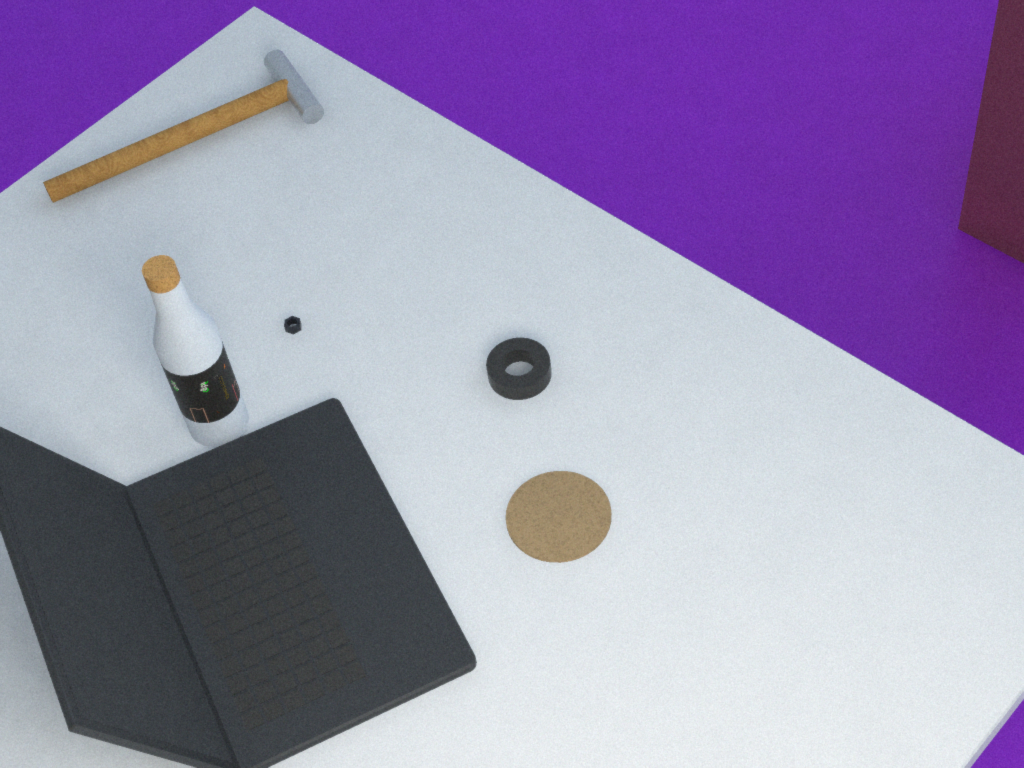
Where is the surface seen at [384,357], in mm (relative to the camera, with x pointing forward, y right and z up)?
(1683, -128, 27)

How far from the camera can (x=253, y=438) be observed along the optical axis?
5.320ft

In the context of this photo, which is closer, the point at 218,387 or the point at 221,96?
the point at 218,387

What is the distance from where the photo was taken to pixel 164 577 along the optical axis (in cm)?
153.5

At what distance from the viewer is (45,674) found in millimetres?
1499

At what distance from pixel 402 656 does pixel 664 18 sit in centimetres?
201.2

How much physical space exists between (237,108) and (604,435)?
60.8 cm

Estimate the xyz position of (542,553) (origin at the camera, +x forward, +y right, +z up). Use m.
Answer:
(1.523, 0.028, -0.154)

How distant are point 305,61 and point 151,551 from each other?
678 millimetres

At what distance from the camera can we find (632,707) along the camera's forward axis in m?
1.428

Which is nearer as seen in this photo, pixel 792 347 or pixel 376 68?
pixel 792 347

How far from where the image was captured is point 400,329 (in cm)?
170.3

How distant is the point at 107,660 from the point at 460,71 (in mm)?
2001

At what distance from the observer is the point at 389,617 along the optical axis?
148.8cm

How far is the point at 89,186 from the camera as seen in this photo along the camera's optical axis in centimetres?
185.9

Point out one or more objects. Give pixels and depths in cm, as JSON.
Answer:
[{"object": "bottle", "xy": [194, 359], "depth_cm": 152.8}, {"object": "nut", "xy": [290, 322], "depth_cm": 171.7}]

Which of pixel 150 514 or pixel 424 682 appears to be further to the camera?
pixel 150 514

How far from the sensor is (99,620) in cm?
138.3
